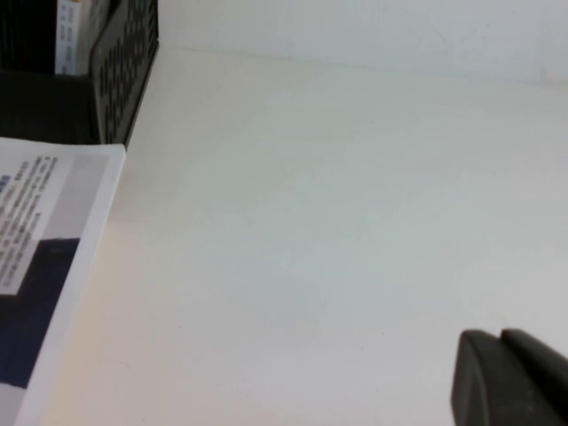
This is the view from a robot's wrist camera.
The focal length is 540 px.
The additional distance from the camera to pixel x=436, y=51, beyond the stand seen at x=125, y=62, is 0.185 m.
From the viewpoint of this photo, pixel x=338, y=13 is 0.555 m away.
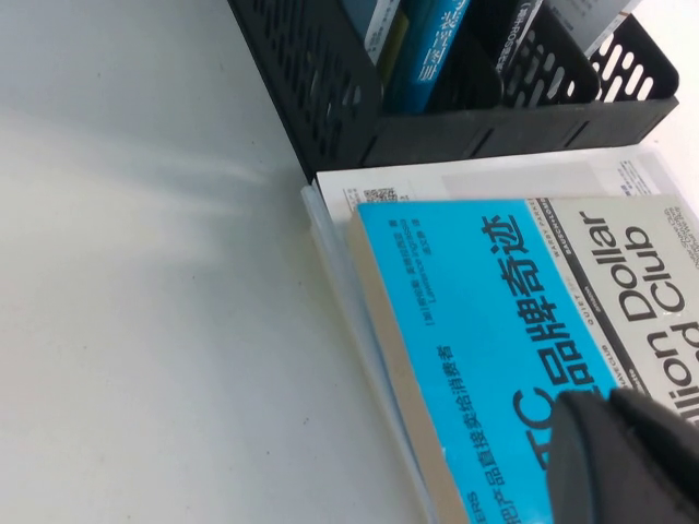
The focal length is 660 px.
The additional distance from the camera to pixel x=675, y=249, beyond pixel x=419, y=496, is 0.112 m.
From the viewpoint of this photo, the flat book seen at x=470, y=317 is 0.325 m away.
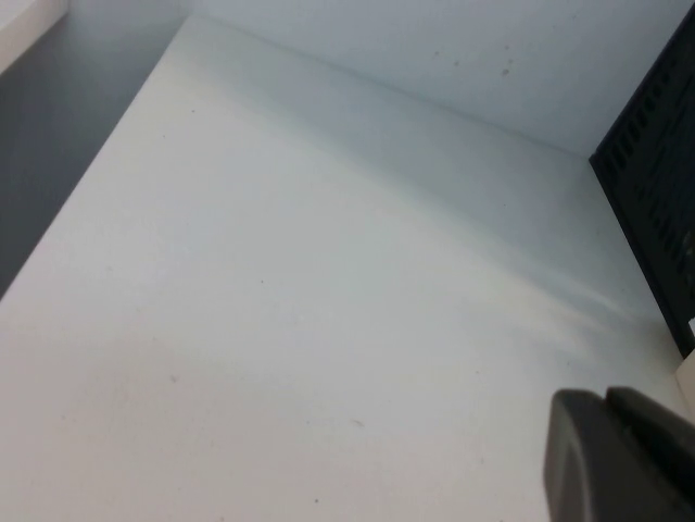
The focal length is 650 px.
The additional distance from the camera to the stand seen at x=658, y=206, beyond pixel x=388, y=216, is 0.075 m.
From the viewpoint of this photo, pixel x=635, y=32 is 0.554 m away.
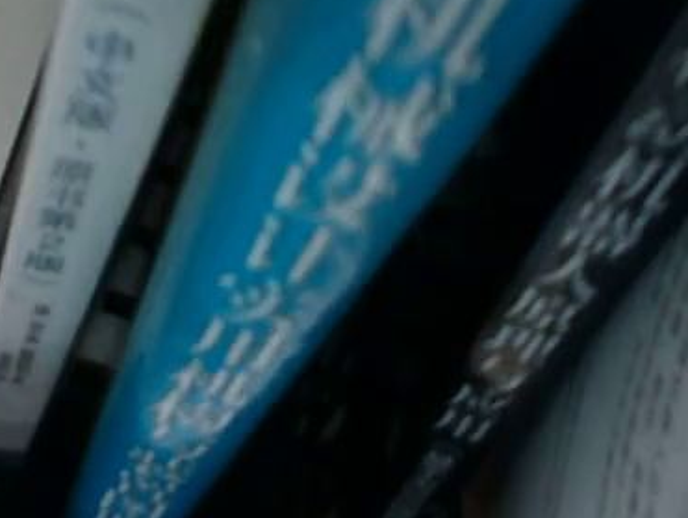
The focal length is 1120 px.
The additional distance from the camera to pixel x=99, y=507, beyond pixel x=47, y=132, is 0.053 m.
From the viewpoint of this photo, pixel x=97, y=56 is 0.116 m away.
